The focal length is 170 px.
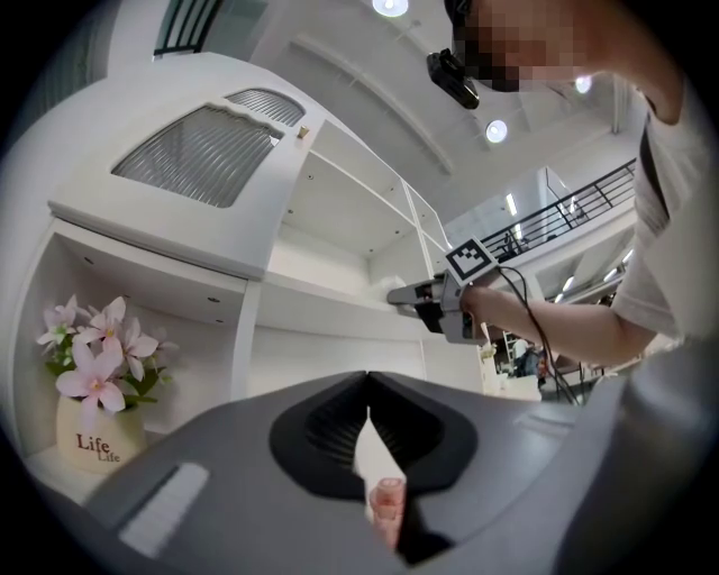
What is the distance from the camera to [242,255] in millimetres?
146

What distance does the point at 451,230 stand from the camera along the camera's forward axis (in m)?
5.452

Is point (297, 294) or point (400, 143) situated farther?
point (400, 143)

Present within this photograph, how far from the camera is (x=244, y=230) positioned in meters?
0.153

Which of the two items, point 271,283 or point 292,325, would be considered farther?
point 292,325

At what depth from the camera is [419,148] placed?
11.940 ft

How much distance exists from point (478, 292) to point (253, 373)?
444 mm

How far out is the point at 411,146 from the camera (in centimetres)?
361.1

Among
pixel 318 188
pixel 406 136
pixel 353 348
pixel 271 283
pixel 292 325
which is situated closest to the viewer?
pixel 271 283

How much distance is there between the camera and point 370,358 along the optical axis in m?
0.512

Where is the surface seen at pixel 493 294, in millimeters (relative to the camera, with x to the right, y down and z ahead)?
(195, 12, 214)

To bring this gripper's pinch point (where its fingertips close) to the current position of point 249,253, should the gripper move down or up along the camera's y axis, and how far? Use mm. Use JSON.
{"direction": "up", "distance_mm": 87}

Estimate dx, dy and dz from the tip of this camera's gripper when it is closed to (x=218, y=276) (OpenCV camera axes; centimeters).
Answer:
(-14.5, -6.3, 2.4)

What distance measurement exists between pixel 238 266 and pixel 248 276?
0.048 ft

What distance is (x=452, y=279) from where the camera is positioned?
0.778 ft

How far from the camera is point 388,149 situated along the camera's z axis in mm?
3745

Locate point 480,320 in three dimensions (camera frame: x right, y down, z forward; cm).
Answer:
(18.3, 5.2, 22.8)

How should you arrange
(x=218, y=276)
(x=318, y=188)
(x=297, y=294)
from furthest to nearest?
(x=318, y=188), (x=297, y=294), (x=218, y=276)

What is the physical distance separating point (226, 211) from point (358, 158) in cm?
62.6

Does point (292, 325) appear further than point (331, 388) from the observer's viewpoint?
Yes

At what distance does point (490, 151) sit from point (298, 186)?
5618mm

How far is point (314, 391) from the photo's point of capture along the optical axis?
2.87 inches

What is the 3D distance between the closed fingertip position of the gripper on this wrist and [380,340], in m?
0.481

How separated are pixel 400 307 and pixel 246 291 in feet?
0.825

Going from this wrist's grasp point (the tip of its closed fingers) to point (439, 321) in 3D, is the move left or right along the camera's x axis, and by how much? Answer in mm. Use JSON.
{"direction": "right", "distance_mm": 116}

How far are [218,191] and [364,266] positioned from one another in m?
0.544

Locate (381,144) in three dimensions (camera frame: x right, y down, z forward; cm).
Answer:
(50.4, -369.5, 361.0)
